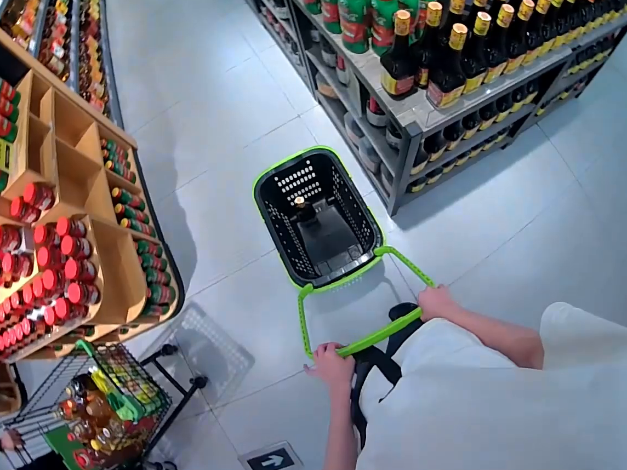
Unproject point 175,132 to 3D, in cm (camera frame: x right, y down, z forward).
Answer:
(-97.1, -70.4, 213.6)

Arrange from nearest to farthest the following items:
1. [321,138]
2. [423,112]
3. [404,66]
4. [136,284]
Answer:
[404,66]
[423,112]
[136,284]
[321,138]

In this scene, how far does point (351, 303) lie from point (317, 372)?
3.079 feet

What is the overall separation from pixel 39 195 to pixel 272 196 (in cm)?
98.0

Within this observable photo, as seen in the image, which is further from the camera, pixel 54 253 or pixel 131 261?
pixel 131 261

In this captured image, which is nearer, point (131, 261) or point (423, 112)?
point (423, 112)

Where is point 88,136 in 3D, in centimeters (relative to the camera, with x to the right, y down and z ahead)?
(-124.1, -50.7, 148.5)

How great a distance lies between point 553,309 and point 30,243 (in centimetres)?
153.7

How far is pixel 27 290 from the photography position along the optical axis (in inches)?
38.26

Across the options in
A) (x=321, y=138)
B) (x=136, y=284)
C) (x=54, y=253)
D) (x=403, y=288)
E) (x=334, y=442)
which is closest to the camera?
(x=334, y=442)

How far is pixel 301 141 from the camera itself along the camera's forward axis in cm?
184.3

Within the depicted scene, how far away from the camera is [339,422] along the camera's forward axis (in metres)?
0.569

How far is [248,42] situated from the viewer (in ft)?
6.909

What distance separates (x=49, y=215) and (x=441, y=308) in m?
1.383

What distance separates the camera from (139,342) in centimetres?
166.7

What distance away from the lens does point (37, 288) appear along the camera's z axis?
977mm

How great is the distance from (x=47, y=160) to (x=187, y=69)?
1554mm

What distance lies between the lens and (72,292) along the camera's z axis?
973mm

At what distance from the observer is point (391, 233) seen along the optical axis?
66.27 inches

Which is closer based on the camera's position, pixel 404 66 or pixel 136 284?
pixel 404 66

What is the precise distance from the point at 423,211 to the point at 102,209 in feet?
5.145

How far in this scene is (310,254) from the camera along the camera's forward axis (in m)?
1.619

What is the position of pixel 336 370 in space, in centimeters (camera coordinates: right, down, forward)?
(5.0, 29.2, 67.7)
